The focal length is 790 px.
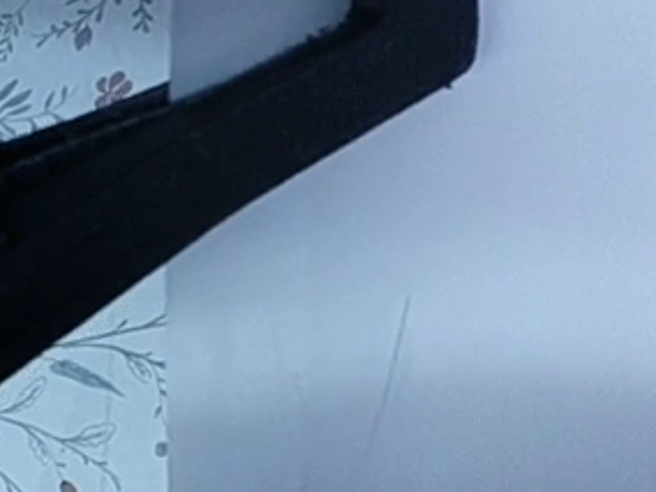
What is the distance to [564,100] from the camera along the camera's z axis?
0.311 ft

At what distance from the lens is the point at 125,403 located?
25.3cm

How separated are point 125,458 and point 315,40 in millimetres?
204

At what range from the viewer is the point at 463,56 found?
8.7cm

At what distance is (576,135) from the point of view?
0.312 feet

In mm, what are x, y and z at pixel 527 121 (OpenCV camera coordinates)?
(25, -15, 96)

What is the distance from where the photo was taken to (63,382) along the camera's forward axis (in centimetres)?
25.7

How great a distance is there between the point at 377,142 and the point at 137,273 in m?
0.04

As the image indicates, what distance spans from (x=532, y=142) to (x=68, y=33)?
0.25 metres

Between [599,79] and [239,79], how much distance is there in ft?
0.16

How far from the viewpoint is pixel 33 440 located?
0.25 metres

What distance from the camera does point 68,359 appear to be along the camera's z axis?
0.851ft

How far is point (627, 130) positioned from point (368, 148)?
0.109 ft

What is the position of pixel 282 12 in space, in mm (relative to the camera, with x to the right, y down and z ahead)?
(-4, -25, 83)

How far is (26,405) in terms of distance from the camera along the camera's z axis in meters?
0.26

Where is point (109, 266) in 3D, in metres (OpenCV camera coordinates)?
(-0.018, 0.002, 0.062)

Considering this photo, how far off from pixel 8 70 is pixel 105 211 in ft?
0.91

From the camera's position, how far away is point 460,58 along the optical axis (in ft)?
0.28
